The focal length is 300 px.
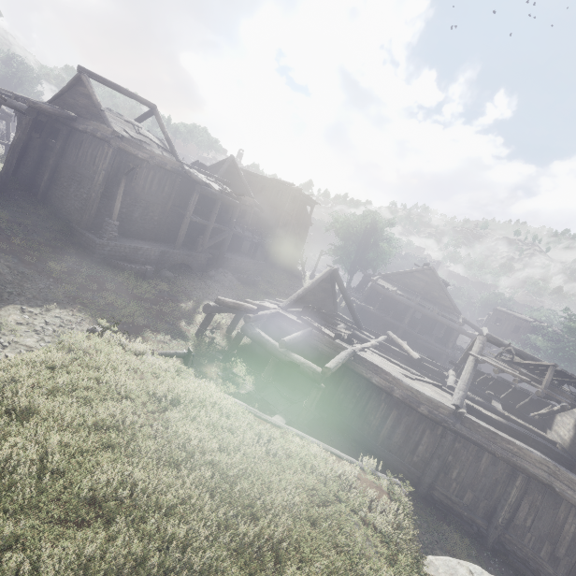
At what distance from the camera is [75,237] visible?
17691 millimetres

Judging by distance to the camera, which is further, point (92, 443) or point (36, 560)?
point (92, 443)

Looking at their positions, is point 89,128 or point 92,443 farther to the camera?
point 89,128

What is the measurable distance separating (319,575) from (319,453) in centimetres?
249

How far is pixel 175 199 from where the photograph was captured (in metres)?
22.4

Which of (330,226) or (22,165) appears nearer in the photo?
(22,165)

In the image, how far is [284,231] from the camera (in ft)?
116

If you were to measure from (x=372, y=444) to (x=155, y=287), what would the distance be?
14.3m

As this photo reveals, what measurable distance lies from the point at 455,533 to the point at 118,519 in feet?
38.7

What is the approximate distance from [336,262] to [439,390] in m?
29.9

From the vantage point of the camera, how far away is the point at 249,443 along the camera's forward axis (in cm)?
526

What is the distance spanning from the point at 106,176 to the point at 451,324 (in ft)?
94.8

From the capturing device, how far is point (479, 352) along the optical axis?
47.2 feet

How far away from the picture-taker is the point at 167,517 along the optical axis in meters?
3.81

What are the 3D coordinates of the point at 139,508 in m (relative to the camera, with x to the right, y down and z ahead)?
(-1.76, 2.62, 3.63)

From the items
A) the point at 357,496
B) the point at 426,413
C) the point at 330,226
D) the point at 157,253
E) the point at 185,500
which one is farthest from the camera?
the point at 330,226

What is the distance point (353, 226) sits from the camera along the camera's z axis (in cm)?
4155

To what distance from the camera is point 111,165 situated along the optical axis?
1765 cm

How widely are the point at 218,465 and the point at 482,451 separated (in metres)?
10.9

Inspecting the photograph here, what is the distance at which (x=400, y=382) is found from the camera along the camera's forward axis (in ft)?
41.6

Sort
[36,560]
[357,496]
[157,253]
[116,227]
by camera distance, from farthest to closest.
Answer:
[157,253], [116,227], [357,496], [36,560]

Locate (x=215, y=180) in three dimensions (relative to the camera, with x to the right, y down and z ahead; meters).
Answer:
(-5.73, -8.58, 23.68)

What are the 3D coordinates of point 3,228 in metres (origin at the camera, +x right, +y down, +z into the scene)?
(-13.56, -2.84, 14.40)
